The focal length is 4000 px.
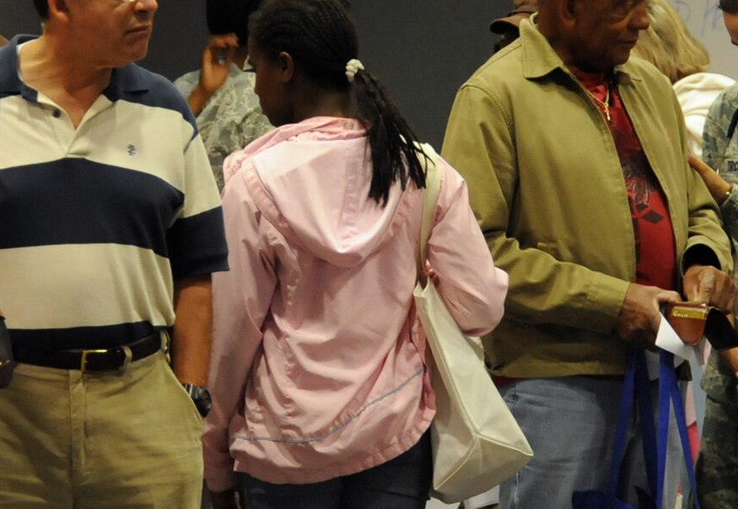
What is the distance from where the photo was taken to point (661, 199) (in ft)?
23.2

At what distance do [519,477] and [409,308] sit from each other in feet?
1.46

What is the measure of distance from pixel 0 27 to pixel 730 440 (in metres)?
8.66

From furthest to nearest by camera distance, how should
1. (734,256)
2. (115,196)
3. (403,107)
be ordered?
(403,107), (734,256), (115,196)

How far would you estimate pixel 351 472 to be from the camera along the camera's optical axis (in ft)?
21.2

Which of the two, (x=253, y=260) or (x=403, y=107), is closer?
(x=253, y=260)

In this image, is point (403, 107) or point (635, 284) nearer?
point (635, 284)

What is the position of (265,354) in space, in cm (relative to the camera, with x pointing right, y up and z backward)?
(-17, -16, -657)

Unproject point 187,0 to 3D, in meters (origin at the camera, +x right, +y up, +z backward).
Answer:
(-0.75, 1.05, -16.56)

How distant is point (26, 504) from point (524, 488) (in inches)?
47.3

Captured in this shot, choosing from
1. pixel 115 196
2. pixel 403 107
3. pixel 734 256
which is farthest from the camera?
pixel 403 107

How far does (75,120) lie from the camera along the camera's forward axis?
6059 mm

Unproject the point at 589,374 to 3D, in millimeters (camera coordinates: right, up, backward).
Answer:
(377, -206, -6852)

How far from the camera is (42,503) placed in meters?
5.97

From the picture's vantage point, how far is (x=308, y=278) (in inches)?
257

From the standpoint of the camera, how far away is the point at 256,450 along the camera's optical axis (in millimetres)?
6480

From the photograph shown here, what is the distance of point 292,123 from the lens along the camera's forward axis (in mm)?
6731

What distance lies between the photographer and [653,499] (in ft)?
23.0

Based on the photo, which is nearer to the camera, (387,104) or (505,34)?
(387,104)

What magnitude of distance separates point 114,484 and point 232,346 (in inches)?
25.2

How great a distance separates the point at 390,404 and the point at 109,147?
696 mm

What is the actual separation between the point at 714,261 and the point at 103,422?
1.50 meters

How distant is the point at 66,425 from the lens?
5.92 meters
